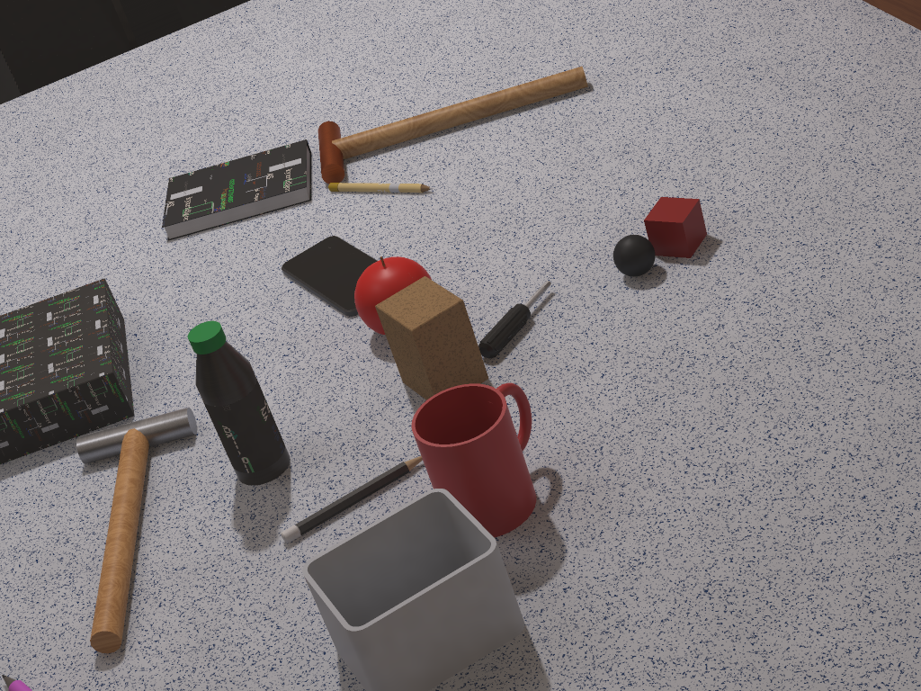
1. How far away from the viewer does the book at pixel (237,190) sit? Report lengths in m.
1.93 meters
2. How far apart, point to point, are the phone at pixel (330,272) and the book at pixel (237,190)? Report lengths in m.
0.24 meters
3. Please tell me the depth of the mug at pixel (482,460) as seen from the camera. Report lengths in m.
1.31 meters
